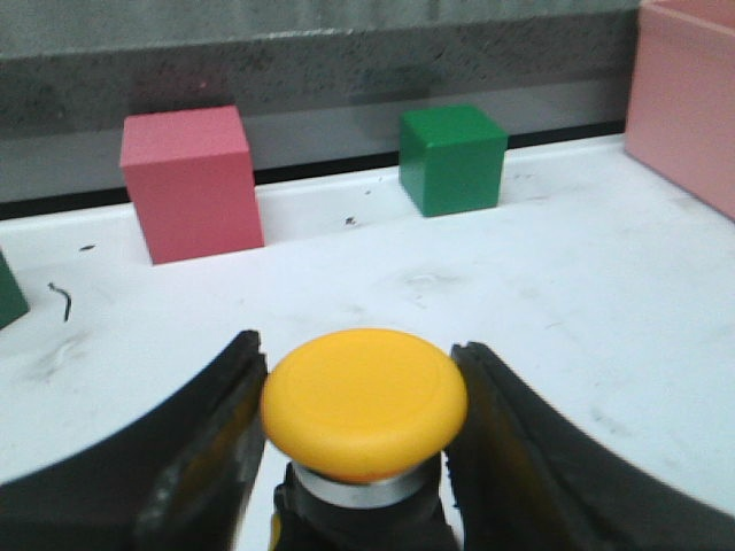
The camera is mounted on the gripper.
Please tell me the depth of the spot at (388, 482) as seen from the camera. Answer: It's 0.091 m away.
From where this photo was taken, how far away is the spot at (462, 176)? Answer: Depth: 0.318 m.
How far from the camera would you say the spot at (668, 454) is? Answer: Depth: 0.203 m.
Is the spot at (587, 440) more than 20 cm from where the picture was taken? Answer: no
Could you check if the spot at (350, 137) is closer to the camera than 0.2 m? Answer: no
